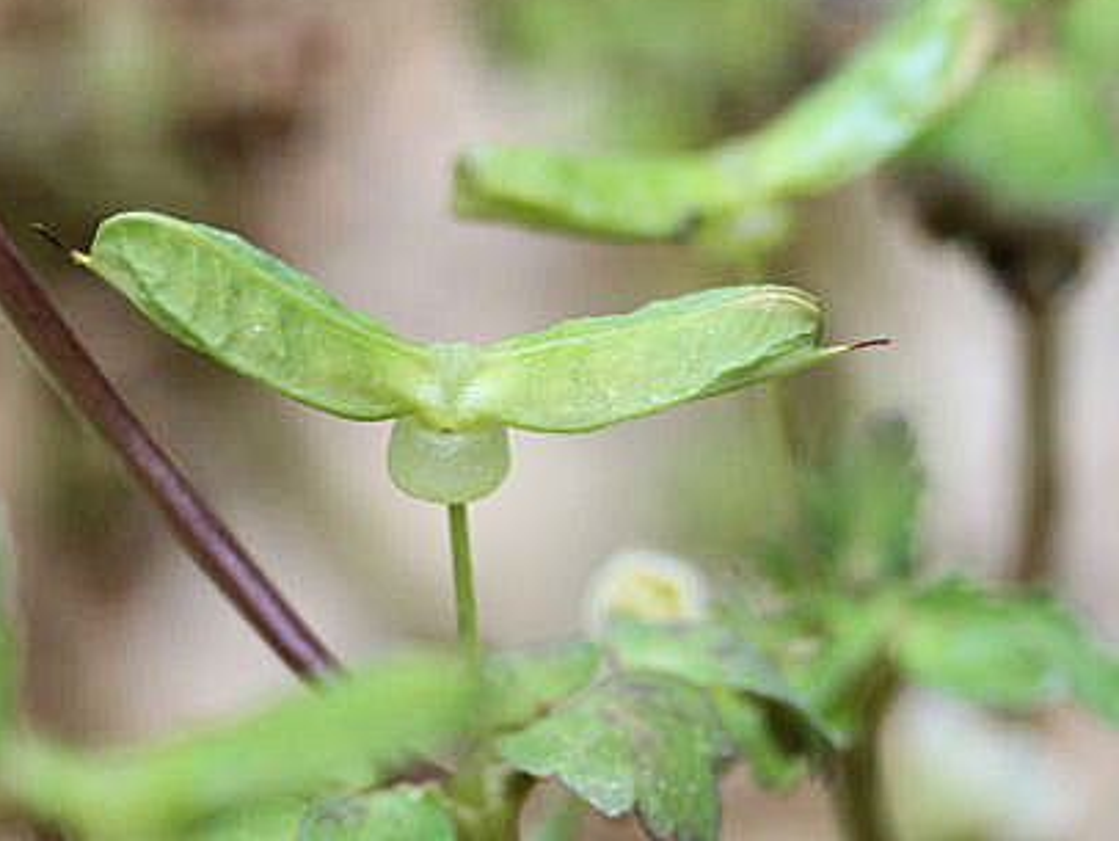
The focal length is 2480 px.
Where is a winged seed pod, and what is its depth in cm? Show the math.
Location: (447, 373)
Edge pixels: (78, 257), (839, 351)
Span in pixels = √((839 − 78)² + (351 − 257)²) = 767 px
Actual span ≈ 2.1 cm
Distance from the camera = focal length × actual span / span in pixels = 2480 × 2.1 / 767 = 6.8 cm
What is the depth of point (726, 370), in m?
0.07
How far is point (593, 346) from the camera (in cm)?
6.9
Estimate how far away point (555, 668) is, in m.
0.08
